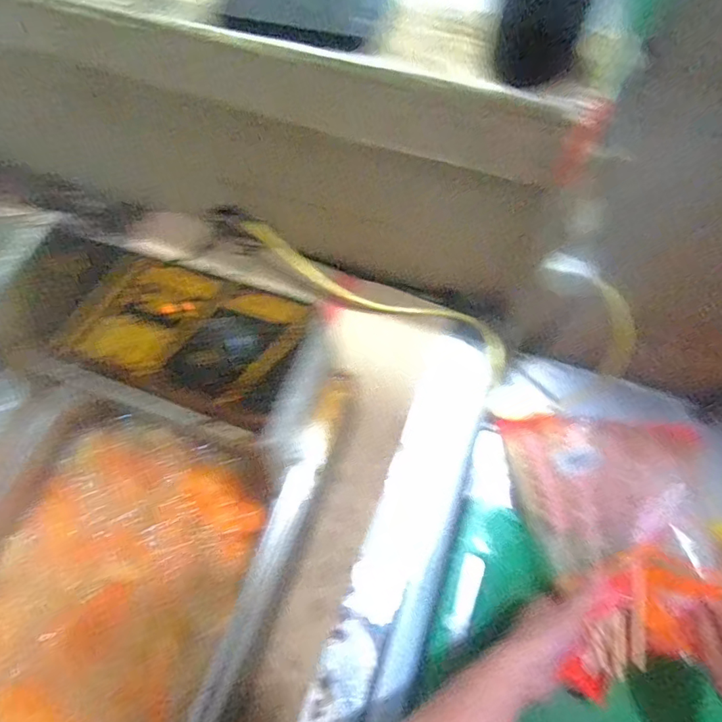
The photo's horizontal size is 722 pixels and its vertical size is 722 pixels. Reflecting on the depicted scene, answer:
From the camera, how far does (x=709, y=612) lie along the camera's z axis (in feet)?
1.644

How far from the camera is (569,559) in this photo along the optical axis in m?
0.596

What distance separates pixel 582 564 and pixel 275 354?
454 mm

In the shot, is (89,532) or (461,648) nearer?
(89,532)

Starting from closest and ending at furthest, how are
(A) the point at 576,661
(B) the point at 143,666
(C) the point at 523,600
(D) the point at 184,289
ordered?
(D) the point at 184,289 → (B) the point at 143,666 → (A) the point at 576,661 → (C) the point at 523,600

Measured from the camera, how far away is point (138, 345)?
402 mm

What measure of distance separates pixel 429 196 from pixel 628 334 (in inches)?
10.92

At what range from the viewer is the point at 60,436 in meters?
0.503

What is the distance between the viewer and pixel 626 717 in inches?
22.60

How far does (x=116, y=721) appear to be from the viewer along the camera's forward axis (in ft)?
1.378

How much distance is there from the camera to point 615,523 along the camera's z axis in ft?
1.881

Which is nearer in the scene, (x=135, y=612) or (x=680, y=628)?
(x=135, y=612)

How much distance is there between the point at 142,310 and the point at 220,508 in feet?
0.697

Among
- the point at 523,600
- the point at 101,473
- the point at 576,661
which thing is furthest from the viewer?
the point at 523,600

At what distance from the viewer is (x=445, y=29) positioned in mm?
435

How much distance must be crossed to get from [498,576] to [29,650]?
1.710 feet

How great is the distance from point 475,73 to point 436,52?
1.62 inches

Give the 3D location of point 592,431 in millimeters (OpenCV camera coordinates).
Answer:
(315, 95, 657)

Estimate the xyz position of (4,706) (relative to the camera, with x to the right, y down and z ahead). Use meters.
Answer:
(-0.314, 0.304, 0.425)

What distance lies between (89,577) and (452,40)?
0.604 m

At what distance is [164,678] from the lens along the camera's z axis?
1.428 ft

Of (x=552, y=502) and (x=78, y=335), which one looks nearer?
(x=78, y=335)

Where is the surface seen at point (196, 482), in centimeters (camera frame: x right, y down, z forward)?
(-16.6, 12.3, 48.9)
